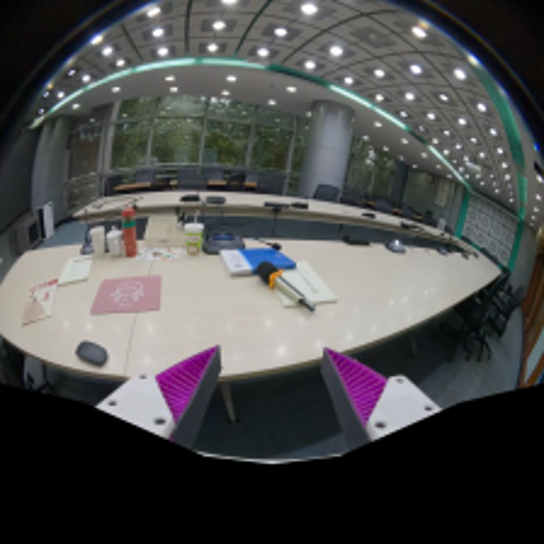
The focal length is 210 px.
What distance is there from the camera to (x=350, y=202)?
4.304m

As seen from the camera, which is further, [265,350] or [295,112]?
[295,112]

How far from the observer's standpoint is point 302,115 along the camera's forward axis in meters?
4.759

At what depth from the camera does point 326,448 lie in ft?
2.733

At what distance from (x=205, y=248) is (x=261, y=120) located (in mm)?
5446

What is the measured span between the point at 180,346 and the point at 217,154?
216.64 inches

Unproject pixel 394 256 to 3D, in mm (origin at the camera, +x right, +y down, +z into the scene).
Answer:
(914, -113, 1400)

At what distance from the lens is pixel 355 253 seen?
127.1 centimetres

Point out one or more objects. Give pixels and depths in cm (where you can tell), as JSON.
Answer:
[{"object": "mouse", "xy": [93, 353]}, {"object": "desk", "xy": [365, 304], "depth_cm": 76.9}, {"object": "pink sheet", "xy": [127, 295], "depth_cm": 59.4}]

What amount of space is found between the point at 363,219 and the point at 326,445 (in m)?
2.554

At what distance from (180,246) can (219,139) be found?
16.273 ft

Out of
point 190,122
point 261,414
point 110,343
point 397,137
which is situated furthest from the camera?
point 397,137

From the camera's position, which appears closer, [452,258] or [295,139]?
[452,258]

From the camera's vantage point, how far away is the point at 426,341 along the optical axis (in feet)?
5.554

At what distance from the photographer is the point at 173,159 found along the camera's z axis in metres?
4.376

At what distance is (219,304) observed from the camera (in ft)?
2.140

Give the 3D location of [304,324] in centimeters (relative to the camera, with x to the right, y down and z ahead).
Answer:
(9.8, 16.0, 62.6)

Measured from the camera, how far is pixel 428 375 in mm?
1290
